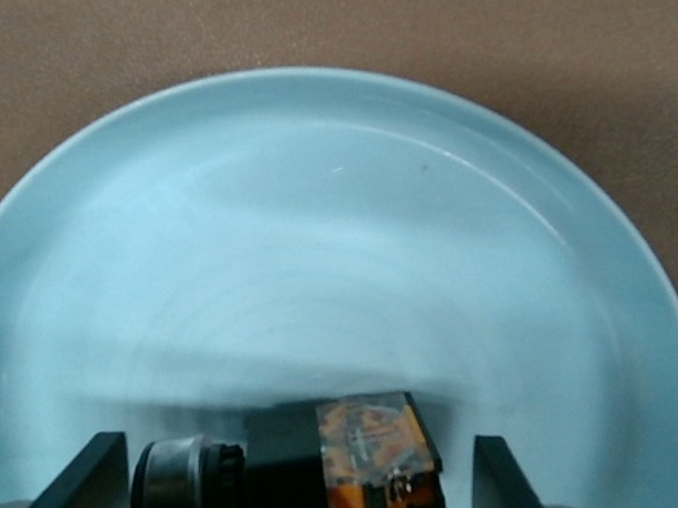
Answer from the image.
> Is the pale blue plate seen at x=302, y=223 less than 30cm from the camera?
yes
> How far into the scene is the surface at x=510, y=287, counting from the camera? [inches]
5.5in
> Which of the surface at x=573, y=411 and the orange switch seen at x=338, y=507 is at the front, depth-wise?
the orange switch seen at x=338, y=507
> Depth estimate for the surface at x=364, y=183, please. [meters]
0.138m
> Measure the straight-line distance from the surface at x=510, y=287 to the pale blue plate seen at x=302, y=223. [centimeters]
5.1cm
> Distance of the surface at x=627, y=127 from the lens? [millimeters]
138mm
